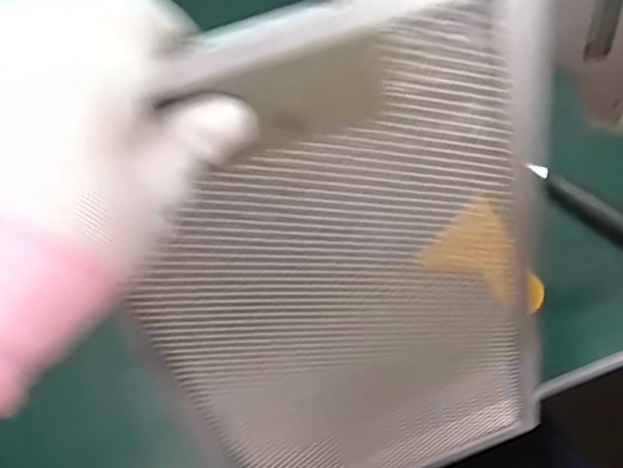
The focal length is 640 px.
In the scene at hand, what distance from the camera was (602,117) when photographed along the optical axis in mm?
362

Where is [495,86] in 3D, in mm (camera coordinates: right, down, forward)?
(80, -62, 268)

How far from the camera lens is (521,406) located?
432 millimetres

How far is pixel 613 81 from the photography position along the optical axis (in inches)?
13.47

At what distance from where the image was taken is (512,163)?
0.295m

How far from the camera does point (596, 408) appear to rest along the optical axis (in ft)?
2.671

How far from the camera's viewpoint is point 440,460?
45.0 cm

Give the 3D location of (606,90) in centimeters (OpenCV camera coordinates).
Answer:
(16.7, -8.0, 34.7)

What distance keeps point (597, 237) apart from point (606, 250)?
1.3cm

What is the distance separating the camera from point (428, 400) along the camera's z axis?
432 mm

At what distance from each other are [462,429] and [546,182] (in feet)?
0.695

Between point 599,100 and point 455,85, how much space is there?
0.135 meters

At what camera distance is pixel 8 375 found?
19.1 cm

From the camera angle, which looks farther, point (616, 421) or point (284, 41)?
point (616, 421)

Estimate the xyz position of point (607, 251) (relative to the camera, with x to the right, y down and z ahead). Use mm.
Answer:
(244, 14, 499)

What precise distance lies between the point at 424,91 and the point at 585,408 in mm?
697

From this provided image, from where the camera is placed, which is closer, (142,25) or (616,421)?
(142,25)

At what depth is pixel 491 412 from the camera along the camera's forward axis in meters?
0.433

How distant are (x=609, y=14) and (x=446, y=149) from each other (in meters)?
0.116

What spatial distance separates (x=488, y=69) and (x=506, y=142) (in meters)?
0.038
